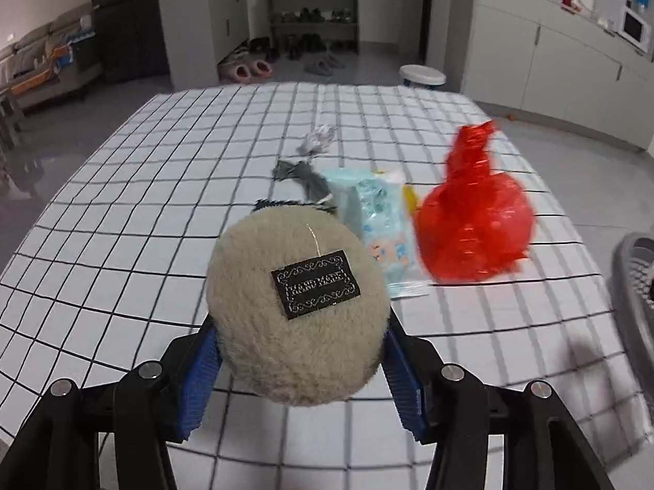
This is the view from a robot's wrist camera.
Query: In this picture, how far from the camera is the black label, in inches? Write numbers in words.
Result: four inches
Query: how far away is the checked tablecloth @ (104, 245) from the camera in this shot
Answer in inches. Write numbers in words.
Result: eleven inches
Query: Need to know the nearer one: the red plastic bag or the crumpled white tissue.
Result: the red plastic bag
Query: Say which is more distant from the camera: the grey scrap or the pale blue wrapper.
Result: the grey scrap
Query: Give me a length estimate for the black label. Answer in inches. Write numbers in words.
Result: one inch
